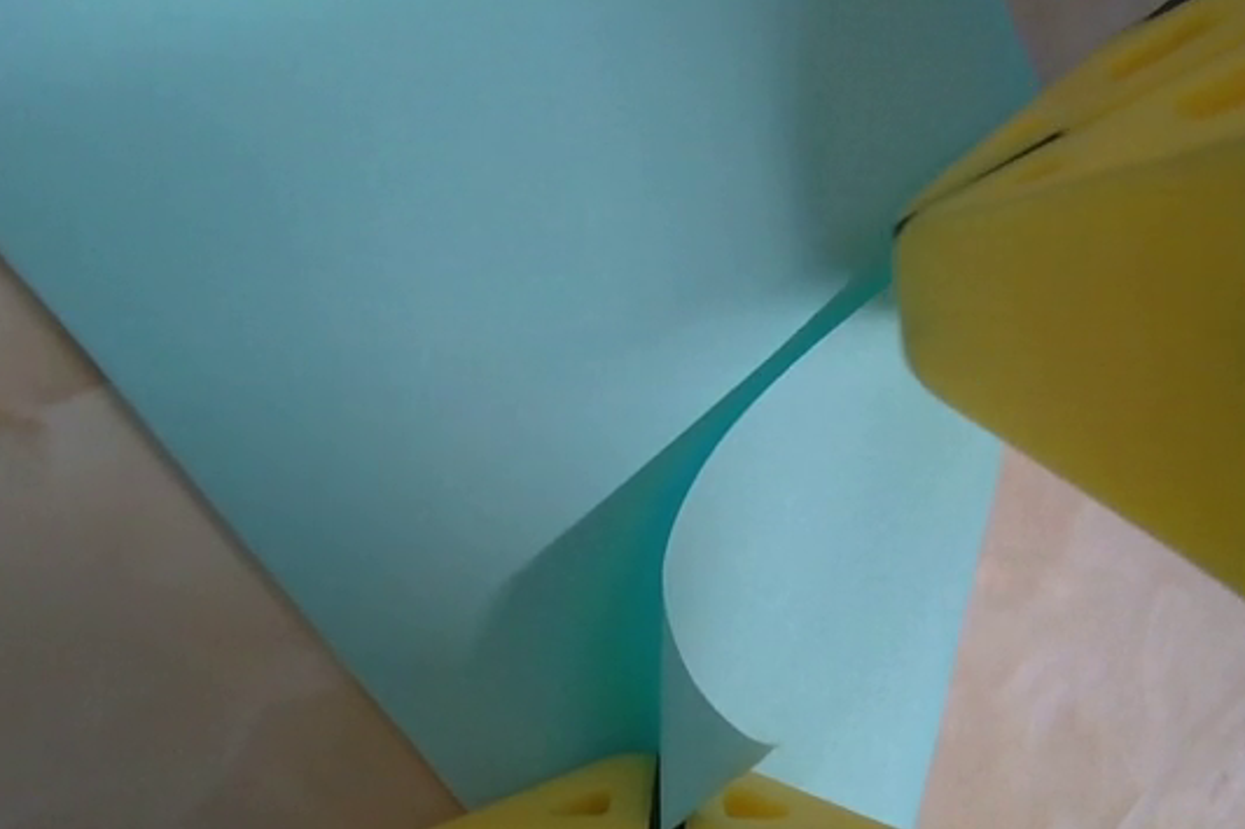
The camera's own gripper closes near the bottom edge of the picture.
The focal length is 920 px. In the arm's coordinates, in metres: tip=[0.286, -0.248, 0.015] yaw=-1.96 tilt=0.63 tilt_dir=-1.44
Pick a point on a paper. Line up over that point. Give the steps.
Paper: pixel (421, 204)
Going straight down, the gripper lands at: (659, 794)
Gap right in the image: about -0.023 m
Gap up in the image: about 0.059 m
Image right, in the arm's axes = (cos(yaw), sin(yaw)) = (cos(-1.96), sin(-1.96)) = (-0.379, -0.925)
Image up, in the arm's axes = (-sin(yaw), cos(yaw)) = (0.925, -0.379)
Move = gap right * image right + gap up * image up = -0.023 * (-0.379, -0.925) + 0.059 * (0.925, -0.379) = (0.063, -0.001) m
Target = tip + move = (0.286, -0.248) + (0.063, -0.001) = (0.349, -0.249) m
Distance to move = sqrt(0.063^2 + (-0.001)^2) = 0.063 m
Lined up before the move (within 0.02 m)? 0.063 >= 0.02, so no
